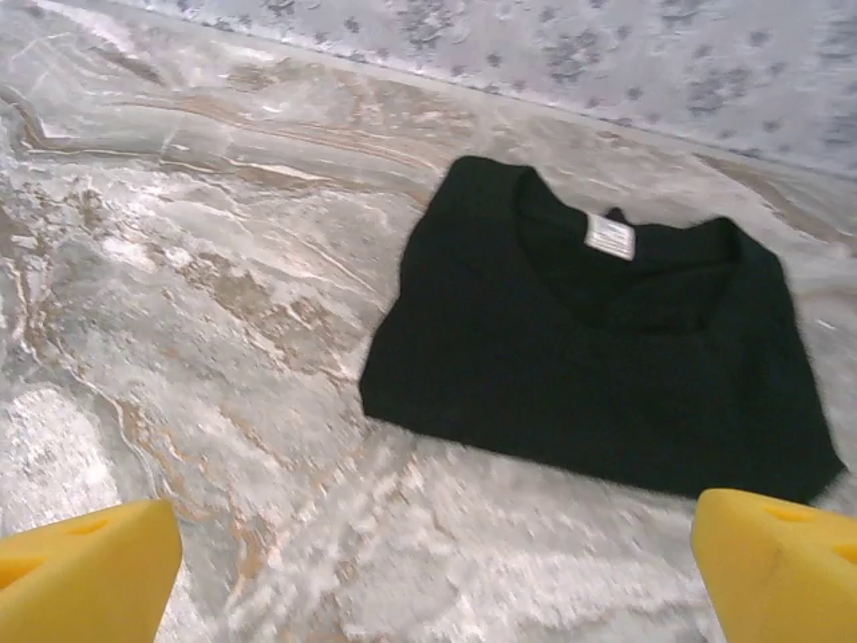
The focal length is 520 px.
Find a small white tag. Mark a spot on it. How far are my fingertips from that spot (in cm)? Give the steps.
Where the fingertips would meet: at (436, 520), depth ≈ 9.3 cm
Small white tag: at (608, 236), depth ≈ 31.5 cm
Forward = object depth - fingertip depth = 31.5 - 9.3 = 22.2 cm
Right of the fingertips ≈ 10.7 cm
Down from the fingertips ≈ -8.7 cm
Total distance = √(forward² + right² + down²) = √(22.2² + 10.7² + (-8.7)²) = 26.1 cm
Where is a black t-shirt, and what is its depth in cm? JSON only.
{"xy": [603, 347], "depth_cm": 28.5}
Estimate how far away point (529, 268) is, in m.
0.30
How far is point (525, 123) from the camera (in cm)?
41.0
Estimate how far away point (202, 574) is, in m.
0.26
